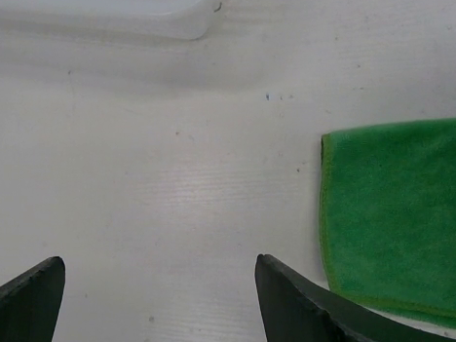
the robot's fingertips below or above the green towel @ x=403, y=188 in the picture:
below
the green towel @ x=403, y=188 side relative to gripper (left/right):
right
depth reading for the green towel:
0.26 m
